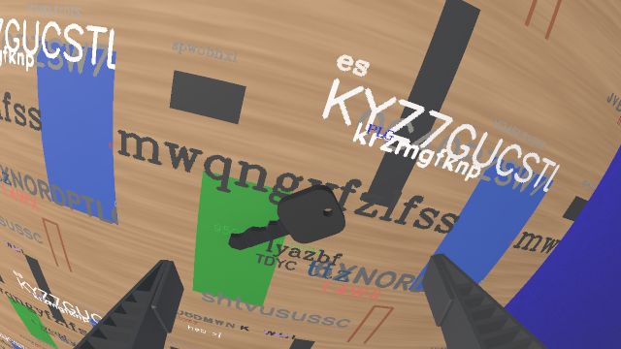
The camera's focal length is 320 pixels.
[request] How much distance separates the camera from the key at (298, 219) (cm)?
[reply] 13
[request] am i right that pixel (176, 328) is further from camera than pixel (57, 233)
Yes or no?
[reply] Yes.
[request] Pixel (494, 212) is less than 21 centimetres from camera, true? Yes or no?
[reply] Yes.
[request] does pixel (212, 84) exceed 7 centimetres in distance from the camera
Yes or no?
[reply] Yes.
[request] which is deeper pixel (507, 166) or pixel (597, 252)
[reply] pixel (597, 252)
[request] Distance of the key at (298, 219) relative to pixel (507, 166) (cm)?
[reply] 9
